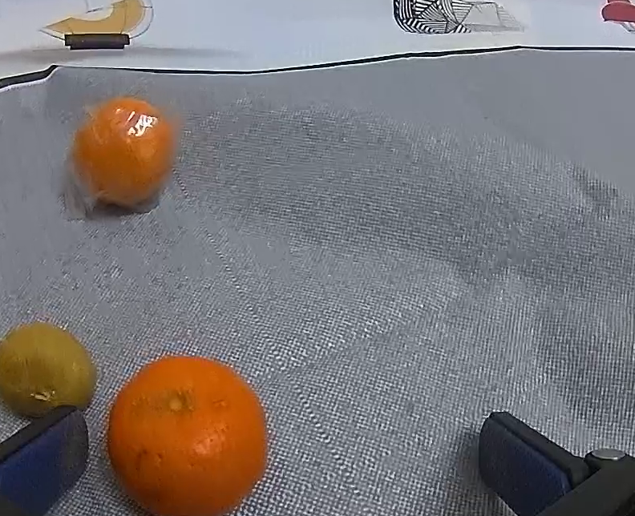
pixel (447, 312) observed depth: 17.2 centimeters
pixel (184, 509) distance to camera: 11.4 centimeters
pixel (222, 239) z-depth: 19.3 centimeters
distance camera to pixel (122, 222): 19.7 centimeters
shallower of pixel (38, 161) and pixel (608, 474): Pixel (608, 474)
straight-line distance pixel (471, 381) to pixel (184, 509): 8.1 centimeters
